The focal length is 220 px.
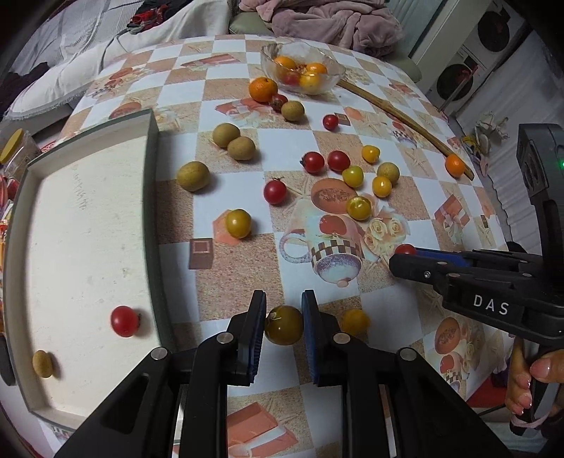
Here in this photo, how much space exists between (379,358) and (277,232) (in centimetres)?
12.9

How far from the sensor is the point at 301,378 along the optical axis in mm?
142

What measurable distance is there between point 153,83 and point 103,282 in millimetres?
298

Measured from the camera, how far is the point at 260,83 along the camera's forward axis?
0.213 metres

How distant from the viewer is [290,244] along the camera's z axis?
17.9 cm

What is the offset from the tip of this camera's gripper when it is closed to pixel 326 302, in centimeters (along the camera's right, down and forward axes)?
(3.4, 1.4, 3.7)

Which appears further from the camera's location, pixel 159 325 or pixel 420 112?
pixel 420 112

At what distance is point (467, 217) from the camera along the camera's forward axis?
0.252 m

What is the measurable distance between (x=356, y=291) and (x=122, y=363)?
0.203 meters

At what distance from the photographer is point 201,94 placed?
227mm

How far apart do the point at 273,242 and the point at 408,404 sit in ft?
0.486

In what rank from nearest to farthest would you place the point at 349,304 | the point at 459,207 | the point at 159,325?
the point at 159,325 < the point at 349,304 < the point at 459,207

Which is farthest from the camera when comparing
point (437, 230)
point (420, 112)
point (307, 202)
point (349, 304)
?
point (420, 112)

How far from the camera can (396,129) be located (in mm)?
281

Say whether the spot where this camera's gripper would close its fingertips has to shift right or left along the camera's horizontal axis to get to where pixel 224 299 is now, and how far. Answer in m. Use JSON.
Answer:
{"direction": "left", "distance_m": 0.044}

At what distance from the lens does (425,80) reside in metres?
0.956

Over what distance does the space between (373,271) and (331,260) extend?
0.142 ft

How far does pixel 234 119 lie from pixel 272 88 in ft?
0.207

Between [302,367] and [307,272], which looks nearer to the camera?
[302,367]

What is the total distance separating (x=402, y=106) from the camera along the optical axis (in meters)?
0.325

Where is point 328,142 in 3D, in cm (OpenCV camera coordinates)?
(5.1, -11.4, 23.1)

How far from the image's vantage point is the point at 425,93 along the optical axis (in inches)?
41.67

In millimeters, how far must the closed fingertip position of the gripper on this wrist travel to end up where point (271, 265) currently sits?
43

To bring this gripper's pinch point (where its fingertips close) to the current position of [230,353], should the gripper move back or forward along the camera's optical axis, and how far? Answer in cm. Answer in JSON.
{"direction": "back", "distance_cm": 5.7}

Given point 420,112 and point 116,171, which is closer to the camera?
point 116,171

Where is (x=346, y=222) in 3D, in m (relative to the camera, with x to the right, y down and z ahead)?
(0.058, -0.017, 0.197)

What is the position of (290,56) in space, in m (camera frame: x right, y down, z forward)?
(0.011, -0.309, 0.267)
